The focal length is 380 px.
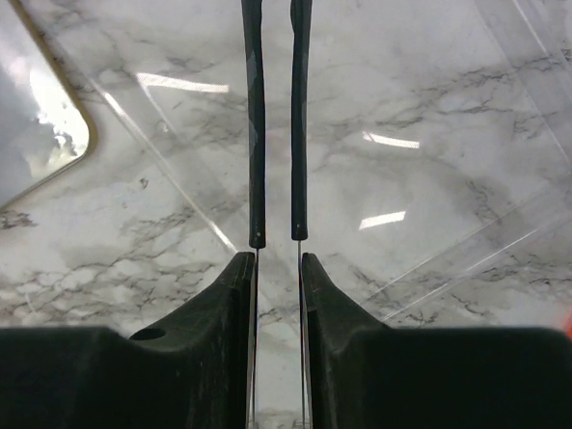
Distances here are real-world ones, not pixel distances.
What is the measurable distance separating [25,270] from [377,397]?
37.4cm

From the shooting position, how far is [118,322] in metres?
0.327

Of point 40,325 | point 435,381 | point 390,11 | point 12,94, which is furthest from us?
point 40,325

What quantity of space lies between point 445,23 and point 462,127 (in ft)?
0.220

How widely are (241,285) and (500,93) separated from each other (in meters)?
0.227

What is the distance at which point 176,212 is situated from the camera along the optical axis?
29.2cm

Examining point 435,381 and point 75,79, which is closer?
point 435,381

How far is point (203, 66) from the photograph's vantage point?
26.0 cm

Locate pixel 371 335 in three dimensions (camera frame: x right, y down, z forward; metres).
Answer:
(0.008, 0.011, 0.033)

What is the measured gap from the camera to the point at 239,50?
0.254m

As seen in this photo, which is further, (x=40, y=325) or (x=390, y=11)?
(x=40, y=325)

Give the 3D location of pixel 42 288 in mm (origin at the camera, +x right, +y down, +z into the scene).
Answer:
(-209, 64, 327)

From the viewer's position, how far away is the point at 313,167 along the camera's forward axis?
27.0cm

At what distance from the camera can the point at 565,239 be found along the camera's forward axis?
0.859ft

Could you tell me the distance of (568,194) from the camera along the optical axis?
0.831 feet

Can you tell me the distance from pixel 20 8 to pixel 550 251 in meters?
0.410

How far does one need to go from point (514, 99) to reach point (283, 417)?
31.2 cm

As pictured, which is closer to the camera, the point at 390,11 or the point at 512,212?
the point at 390,11

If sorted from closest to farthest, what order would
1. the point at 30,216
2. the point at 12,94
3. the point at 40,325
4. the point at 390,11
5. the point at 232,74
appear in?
1. the point at 390,11
2. the point at 232,74
3. the point at 12,94
4. the point at 30,216
5. the point at 40,325

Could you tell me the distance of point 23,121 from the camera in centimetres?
28.5

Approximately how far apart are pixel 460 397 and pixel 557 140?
0.918 ft

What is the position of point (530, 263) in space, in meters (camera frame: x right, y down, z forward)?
(0.178, 0.036, 0.270)

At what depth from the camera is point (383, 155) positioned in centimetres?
26.2
